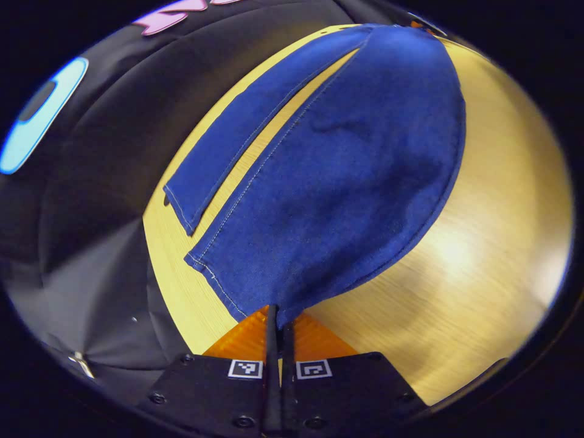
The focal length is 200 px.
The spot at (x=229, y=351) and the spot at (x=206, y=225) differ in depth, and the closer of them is the spot at (x=229, y=351).
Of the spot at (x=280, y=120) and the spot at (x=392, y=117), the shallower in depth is the spot at (x=392, y=117).
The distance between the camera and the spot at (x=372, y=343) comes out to 10 cm.
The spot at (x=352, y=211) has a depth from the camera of 14 cm.
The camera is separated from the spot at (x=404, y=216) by 11 cm.
